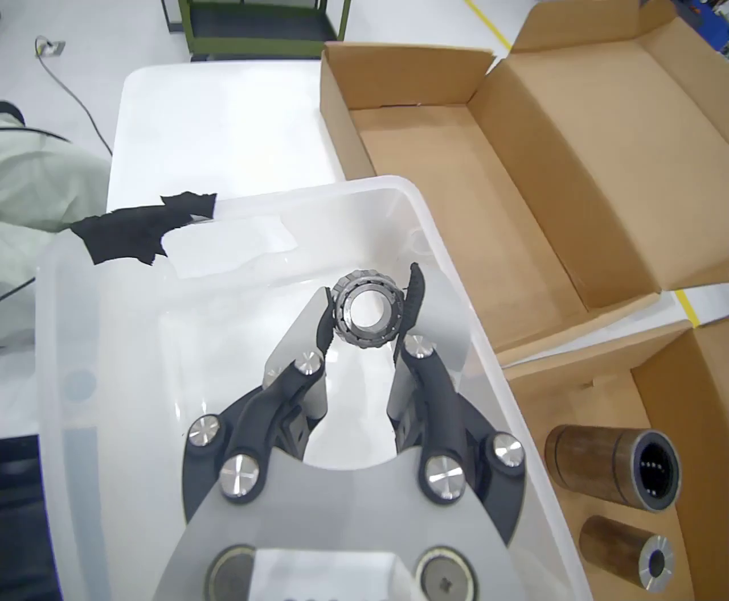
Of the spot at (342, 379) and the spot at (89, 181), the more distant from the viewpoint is the spot at (89, 181).
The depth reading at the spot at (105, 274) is 14.6 cm.
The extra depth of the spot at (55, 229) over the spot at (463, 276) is 13.7 cm.
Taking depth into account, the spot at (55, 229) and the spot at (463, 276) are 58.3 cm apart.
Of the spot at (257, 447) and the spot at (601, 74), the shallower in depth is the spot at (257, 447).
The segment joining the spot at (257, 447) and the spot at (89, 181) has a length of 52.2 cm.
